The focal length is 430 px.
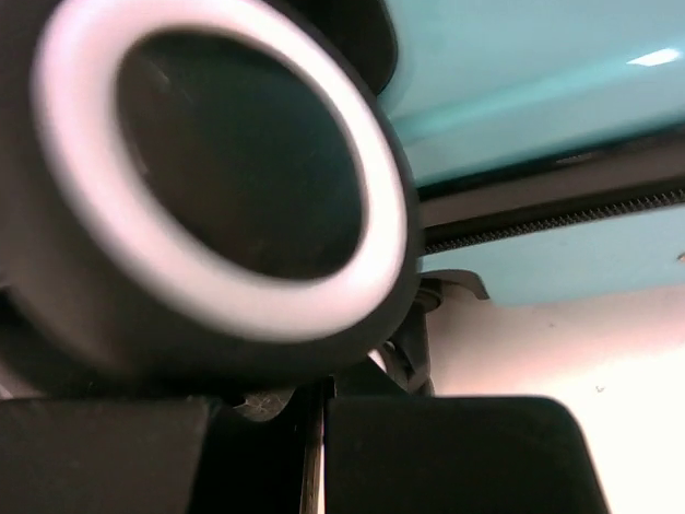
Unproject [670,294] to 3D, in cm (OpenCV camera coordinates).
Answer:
(14.8, 1.7, 19.3)

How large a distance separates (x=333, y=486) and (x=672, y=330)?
0.215 meters

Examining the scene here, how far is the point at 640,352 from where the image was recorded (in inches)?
7.41

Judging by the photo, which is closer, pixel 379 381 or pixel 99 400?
pixel 99 400

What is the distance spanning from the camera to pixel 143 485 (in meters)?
0.029

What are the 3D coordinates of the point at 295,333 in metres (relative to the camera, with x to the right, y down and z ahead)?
(-0.007, 0.011, 0.065)

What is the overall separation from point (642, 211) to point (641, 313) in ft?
0.263

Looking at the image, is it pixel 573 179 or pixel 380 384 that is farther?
pixel 573 179

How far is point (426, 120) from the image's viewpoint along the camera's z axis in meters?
0.130

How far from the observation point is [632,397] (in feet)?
0.599

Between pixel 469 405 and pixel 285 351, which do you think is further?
pixel 285 351

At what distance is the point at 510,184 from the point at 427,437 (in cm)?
12.6

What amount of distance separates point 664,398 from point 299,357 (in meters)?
0.186

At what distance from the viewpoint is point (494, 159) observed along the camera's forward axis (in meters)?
0.139

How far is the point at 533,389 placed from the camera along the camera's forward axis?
0.201 meters

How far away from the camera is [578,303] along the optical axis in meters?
0.209

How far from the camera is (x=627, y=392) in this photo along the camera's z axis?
18.4cm

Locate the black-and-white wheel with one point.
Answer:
(228, 171)
